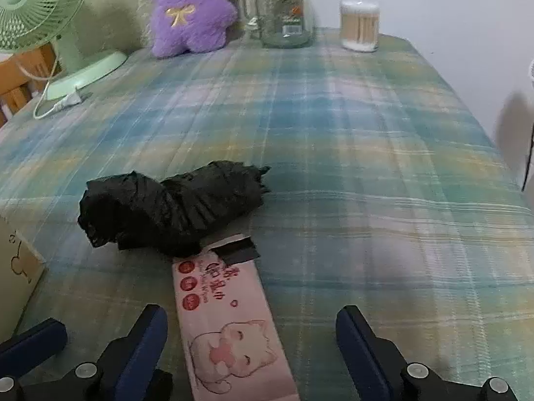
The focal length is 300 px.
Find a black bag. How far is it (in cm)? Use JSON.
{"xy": [132, 211], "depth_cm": 13.4}
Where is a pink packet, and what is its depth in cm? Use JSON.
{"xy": [241, 378], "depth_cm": 10.8}
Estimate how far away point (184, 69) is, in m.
0.349
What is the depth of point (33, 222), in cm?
19.8
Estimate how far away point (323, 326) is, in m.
0.126
